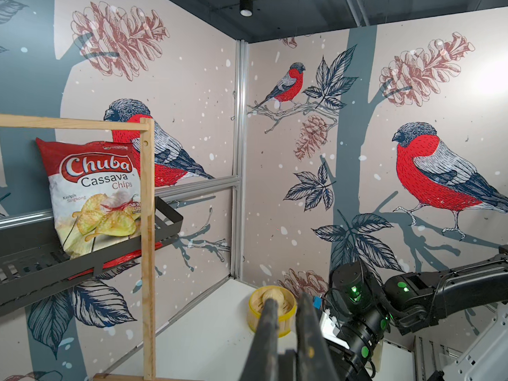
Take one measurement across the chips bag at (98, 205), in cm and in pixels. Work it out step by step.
Physical size ≈ 22.0 cm
Opposite edges: (85, 144), (107, 246)
Apparent size = √((107 - 85)² + (246 - 144)²) = 104 px
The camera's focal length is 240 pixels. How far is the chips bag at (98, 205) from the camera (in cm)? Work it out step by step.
Distance from the camera = focal length · physical size / apparent size = 240 · 22.0 / 104 = 50.8 cm
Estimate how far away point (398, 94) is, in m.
0.72
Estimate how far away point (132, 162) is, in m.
0.59
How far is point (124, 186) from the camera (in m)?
0.54
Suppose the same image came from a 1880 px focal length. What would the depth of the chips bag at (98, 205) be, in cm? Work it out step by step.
Distance from the camera = focal length · physical size / apparent size = 1880 · 22.0 / 104 = 397.7 cm
